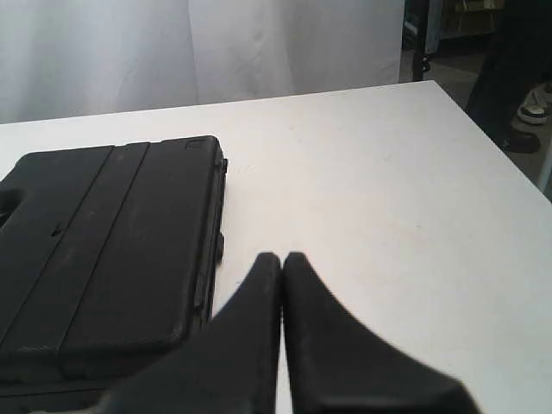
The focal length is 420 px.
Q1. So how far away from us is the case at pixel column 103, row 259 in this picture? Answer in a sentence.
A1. The photo places the case at pixel column 103, row 259 at a depth of 0.311 meters.

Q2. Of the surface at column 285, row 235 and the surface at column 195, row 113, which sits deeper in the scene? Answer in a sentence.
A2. In terms of distance to the camera, between the surface at column 285, row 235 and the surface at column 195, row 113 the larger belongs to the surface at column 195, row 113.

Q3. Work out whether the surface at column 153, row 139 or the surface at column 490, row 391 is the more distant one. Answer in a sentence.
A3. For the surface at column 153, row 139 versus the surface at column 490, row 391, the deeper object is the surface at column 153, row 139.

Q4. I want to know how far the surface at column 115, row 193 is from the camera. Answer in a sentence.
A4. The surface at column 115, row 193 sits 0.380 meters from the camera.

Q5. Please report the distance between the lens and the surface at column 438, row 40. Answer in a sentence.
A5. The estimated depth of the surface at column 438, row 40 from the camera is 2.563 meters.

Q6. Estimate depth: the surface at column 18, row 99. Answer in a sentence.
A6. The photo places the surface at column 18, row 99 at a depth of 0.823 meters.

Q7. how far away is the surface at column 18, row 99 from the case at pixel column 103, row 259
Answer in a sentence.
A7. The direct distance between the case at pixel column 103, row 259 and the surface at column 18, row 99 works out to 0.669 meters.

